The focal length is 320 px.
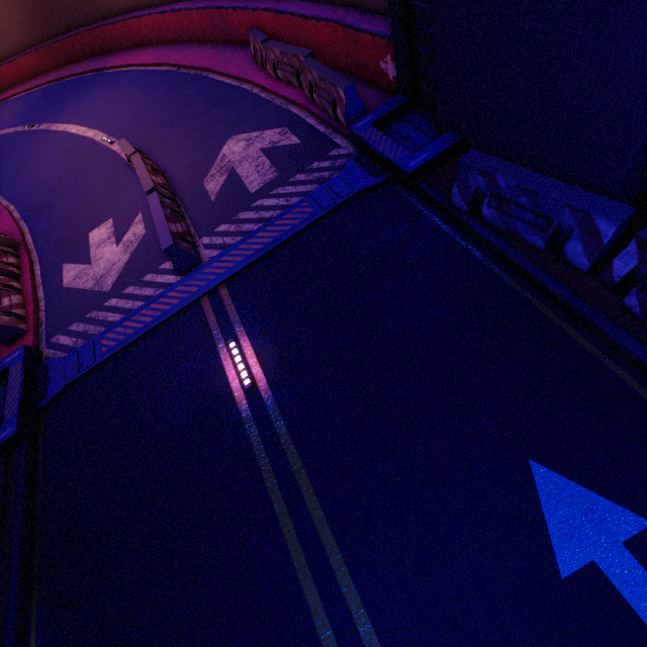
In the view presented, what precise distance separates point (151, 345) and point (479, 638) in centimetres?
732

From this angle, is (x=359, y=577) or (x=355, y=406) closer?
(x=359, y=577)

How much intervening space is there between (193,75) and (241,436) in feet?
52.1

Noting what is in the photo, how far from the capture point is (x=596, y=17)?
353 cm

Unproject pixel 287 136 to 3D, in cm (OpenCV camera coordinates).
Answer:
(-104, -540, 937)

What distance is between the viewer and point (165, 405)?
6352mm

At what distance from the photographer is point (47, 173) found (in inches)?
565

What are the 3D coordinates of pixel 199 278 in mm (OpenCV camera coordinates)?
(-2928, -1064, 7648)

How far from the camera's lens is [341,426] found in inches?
199

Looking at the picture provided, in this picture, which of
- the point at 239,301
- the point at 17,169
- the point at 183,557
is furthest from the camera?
the point at 17,169

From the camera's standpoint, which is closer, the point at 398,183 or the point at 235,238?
the point at 398,183

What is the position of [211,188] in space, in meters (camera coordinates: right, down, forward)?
(-3.25, -3.93, 9.42)

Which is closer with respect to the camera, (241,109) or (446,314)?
(446,314)

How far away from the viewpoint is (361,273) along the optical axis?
6.28 m

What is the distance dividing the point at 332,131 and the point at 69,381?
904 cm

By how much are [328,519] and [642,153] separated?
6232 millimetres

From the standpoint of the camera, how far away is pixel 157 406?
21.0ft

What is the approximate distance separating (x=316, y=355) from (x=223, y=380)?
1.90 metres

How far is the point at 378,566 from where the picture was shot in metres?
4.10

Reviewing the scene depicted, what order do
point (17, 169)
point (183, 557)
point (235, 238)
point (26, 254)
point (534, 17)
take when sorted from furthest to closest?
point (17, 169) → point (26, 254) → point (235, 238) → point (183, 557) → point (534, 17)

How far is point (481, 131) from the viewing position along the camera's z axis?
5.98 metres

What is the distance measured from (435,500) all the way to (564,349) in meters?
2.76

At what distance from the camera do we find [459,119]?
6.31 meters
